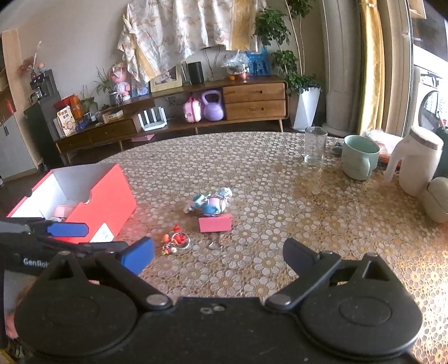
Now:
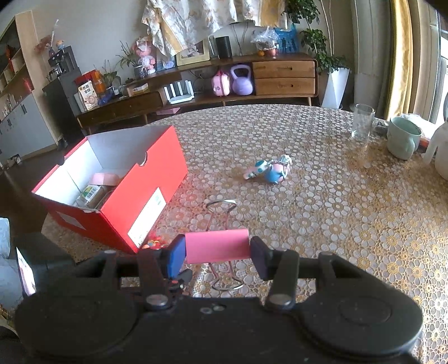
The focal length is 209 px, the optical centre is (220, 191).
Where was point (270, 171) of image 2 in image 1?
[206, 206]
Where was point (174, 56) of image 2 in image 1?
[147, 82]
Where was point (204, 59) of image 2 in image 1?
[176, 85]
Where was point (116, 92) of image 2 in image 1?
[93, 119]
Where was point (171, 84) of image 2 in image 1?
[144, 111]
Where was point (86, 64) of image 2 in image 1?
[65, 88]
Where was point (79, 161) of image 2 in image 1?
[45, 193]
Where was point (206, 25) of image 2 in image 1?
[178, 51]
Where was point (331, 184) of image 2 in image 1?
[272, 215]
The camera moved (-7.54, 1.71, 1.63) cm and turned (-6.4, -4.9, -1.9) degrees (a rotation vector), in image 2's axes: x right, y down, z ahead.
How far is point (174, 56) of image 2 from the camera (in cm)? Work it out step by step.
Match in image 1: (147, 82)
Lens distortion: too large to triangulate
Depth by eye: about 164.0 cm
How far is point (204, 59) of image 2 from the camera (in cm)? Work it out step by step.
Match in image 1: (176, 85)
Lens distortion: too large to triangulate
Depth by eye: about 163.3 cm
